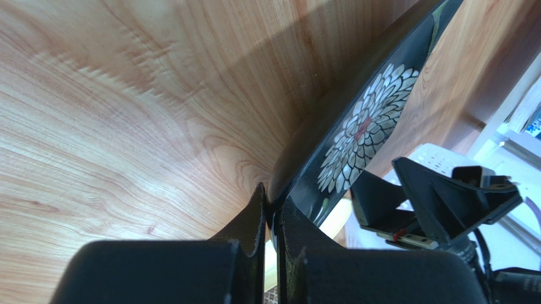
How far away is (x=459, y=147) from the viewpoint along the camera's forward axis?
0.712 meters

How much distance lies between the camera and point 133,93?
122mm

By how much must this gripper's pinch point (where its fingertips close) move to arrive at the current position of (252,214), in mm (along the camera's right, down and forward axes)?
(-7, 3, -49)

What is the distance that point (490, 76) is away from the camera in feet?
1.439

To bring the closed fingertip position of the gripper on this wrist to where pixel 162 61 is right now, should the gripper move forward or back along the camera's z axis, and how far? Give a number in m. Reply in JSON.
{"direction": "back", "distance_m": 0.029}

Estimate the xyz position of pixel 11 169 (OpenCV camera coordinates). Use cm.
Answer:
(-11.0, 0.6, 11.4)

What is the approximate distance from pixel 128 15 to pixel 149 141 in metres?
0.063

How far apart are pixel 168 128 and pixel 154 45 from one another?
0.046 m

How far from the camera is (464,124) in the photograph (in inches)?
22.39

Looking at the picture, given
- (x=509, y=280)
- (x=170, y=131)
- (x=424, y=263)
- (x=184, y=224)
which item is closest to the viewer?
(x=424, y=263)

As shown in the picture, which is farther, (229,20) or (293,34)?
(293,34)

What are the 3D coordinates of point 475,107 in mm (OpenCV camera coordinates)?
(393, -91, 530)

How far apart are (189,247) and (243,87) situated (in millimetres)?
134

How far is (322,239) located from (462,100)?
0.479m

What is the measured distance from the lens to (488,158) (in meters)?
0.642

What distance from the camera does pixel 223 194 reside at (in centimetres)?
21.9

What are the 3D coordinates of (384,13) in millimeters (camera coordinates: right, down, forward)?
(76, -97, 187)

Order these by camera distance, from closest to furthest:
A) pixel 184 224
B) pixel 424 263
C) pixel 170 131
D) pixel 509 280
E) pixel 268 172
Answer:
pixel 424 263
pixel 170 131
pixel 184 224
pixel 268 172
pixel 509 280

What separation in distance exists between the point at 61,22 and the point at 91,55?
0.045 feet

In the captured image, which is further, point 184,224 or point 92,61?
point 184,224

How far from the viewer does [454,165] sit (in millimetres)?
419

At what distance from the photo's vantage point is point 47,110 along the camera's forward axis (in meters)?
0.107

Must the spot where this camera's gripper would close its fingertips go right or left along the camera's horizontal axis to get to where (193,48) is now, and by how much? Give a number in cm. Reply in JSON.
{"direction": "left", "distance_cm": 3.6}

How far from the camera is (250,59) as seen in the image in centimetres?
14.7

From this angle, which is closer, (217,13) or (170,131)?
(217,13)

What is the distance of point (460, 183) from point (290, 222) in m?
0.230

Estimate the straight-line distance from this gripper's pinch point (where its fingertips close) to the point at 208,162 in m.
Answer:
0.056
